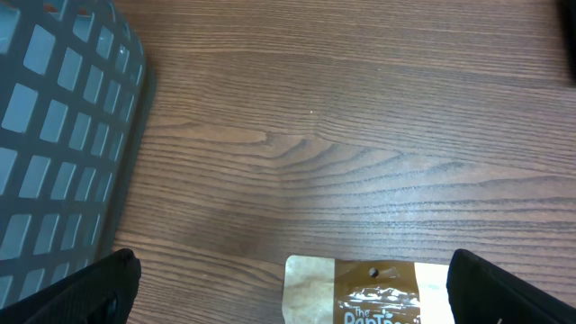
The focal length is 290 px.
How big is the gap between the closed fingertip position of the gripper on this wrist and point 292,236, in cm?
18.0

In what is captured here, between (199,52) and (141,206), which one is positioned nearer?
(141,206)

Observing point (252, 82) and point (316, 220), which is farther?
point (252, 82)

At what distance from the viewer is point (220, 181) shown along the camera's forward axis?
0.29 metres

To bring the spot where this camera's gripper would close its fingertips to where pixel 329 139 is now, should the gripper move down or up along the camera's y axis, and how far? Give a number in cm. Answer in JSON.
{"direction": "up", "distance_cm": 5.6}

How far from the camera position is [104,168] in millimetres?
239

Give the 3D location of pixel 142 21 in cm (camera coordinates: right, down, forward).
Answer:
(-16.9, -16.3, 33.5)

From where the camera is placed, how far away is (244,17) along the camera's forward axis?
32.1cm

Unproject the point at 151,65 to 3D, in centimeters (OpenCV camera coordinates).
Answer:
(-15.2, -10.8, 32.2)

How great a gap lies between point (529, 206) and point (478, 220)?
0.151 feet

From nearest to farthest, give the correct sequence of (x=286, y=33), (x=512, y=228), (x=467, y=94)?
(x=512, y=228), (x=467, y=94), (x=286, y=33)

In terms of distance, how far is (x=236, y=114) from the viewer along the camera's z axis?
0.30 metres

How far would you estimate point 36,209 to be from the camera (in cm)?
18.0

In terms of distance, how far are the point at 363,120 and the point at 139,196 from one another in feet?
0.77

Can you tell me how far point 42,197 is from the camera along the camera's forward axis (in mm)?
183

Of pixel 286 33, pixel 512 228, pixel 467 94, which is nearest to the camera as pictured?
pixel 512 228

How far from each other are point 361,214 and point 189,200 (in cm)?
16.6

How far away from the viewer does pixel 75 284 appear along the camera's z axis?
6.8cm

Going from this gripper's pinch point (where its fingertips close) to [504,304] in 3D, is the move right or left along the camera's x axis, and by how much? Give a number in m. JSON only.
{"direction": "right", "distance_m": 0.050}

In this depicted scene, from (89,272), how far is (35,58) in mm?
155

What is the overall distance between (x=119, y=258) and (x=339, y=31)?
0.966 feet

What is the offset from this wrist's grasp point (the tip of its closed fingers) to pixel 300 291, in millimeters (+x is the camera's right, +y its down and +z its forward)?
(11, 77, 157)

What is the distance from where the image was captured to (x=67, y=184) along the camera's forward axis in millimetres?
202

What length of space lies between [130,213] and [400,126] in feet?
0.92

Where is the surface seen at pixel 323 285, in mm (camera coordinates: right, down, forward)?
(30, 106, 250)

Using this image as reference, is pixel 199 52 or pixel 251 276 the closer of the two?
pixel 251 276

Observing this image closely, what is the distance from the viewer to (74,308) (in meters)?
0.07
